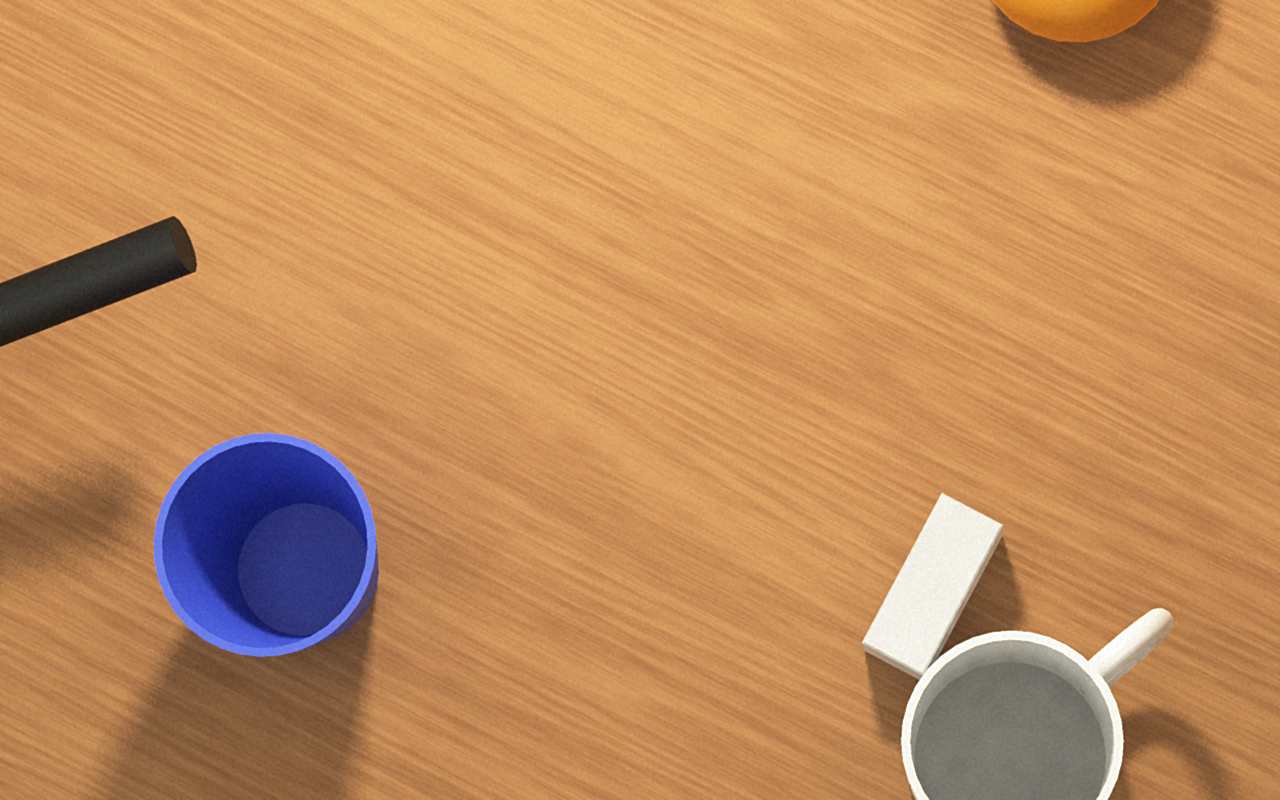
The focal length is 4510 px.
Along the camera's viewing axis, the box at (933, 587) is 1.65 m out.
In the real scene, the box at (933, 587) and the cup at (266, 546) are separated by 0.26 m, point to point.
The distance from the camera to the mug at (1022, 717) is 1.68 m.
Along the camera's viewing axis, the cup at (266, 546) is 1.70 m out.
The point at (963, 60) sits 1.71 m from the camera.
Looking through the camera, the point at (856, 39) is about 1.72 m away.
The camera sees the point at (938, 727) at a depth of 1.68 m.
